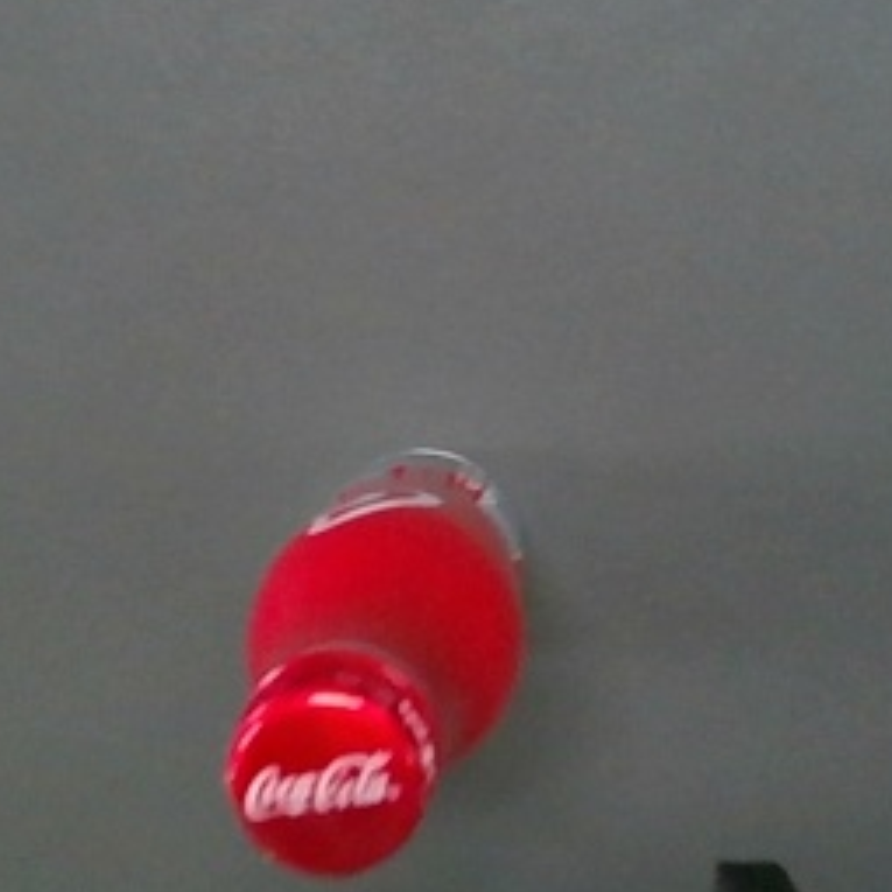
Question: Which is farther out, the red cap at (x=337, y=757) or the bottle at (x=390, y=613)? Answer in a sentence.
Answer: Of the red cap at (x=337, y=757) and the bottle at (x=390, y=613), the one farther from the camera is the bottle.

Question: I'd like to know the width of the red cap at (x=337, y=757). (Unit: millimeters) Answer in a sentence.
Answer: The real width of the red cap at (x=337, y=757) is roughly 27 mm.

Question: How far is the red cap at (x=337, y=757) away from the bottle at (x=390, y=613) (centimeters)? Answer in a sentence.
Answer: Between the red cap at (x=337, y=757) and the bottle at (x=390, y=613), the distance is 4.8 cm.

